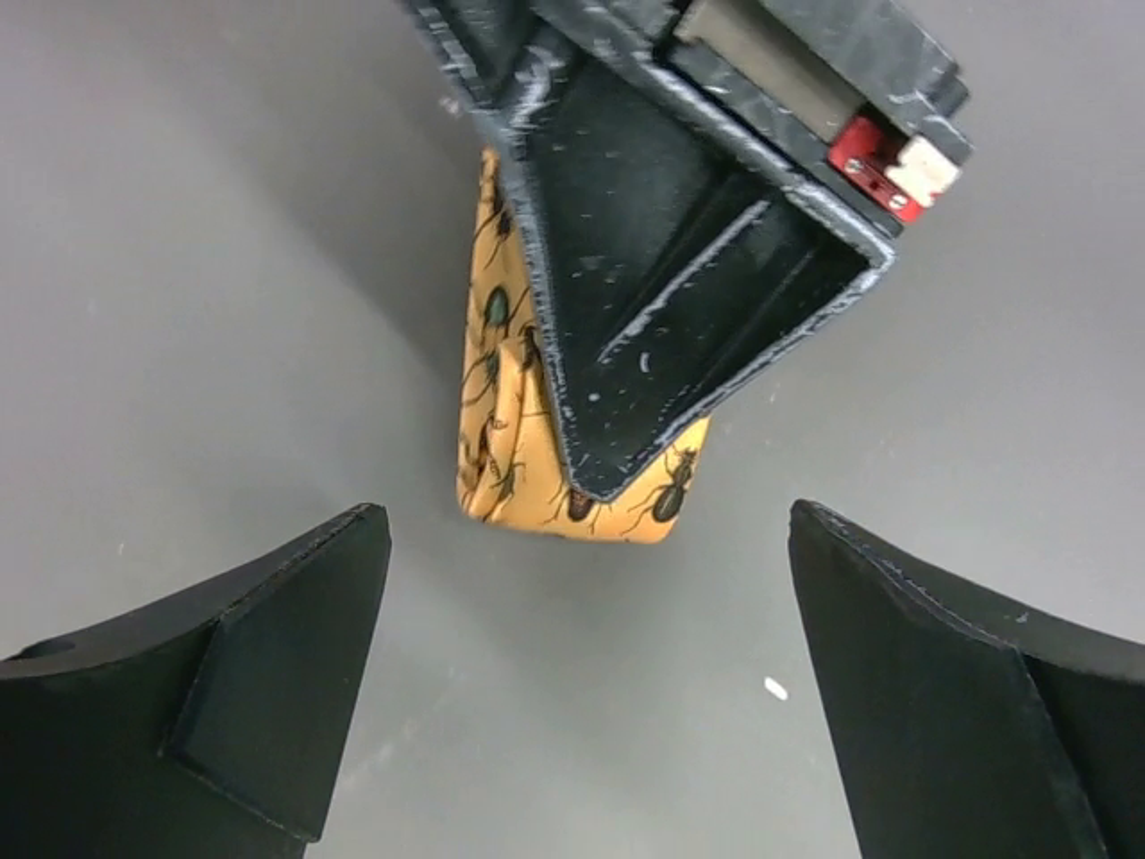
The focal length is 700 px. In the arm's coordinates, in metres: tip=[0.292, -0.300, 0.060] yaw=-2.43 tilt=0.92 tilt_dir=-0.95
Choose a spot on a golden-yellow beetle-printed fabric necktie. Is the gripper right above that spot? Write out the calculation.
Golden-yellow beetle-printed fabric necktie: at (510, 478)
Going straight down, the gripper lands at: (575, 512)
Gap right in the image ≈ -0.016 m
Gap up in the image ≈ 0.009 m
Image right, in the arm's axes = (cos(yaw), sin(yaw)) = (cos(-2.43), sin(-2.43)) = (-0.757, -0.653)
Image up, in the arm's axes = (-sin(yaw), cos(yaw)) = (0.653, -0.757)
Move = gap right * image right + gap up * image up = -0.016 * (-0.757, -0.653) + 0.009 * (0.653, -0.757) = (0.018, 0.004) m
Goal = tip + move = (0.292, -0.300) + (0.018, 0.004) = (0.310, -0.296) m
Length of the move = sqrt(0.018^2 + 0.004^2) = 0.018 m
Lined up (within 0.02 m)? 0.018 < 0.02, so yes
